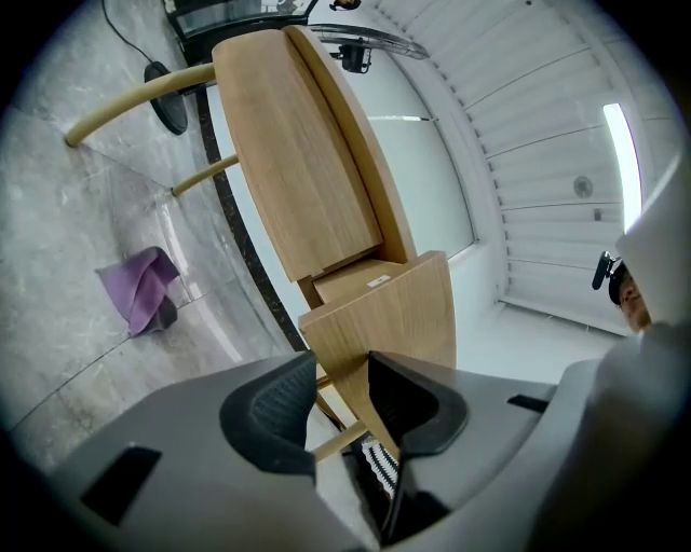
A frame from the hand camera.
Q: Please compute the straight-line distance between the point at (x=470, y=267) and the point at (x=493, y=265). I need it in m.
A: 0.60 meters
Q: Would you say the point at (x=468, y=304) sits under 4 meters away from the camera?
A: yes
Q: What's the camera depth reading for the point at (x=484, y=175) (m)?
A: 1.64 meters
